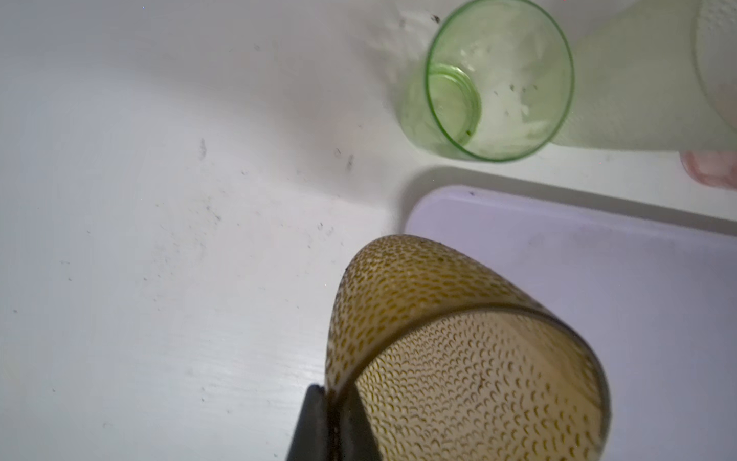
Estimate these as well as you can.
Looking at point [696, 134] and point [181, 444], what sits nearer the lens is point [696, 134].
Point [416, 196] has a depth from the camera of 9.6 inches.
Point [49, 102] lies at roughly 7.5 inches from the camera.
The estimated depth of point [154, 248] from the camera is 8.5 inches.
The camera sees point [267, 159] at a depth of 8.7 inches.
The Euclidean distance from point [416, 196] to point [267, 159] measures 4.1 inches.
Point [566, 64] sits 6.8 inches from the camera.
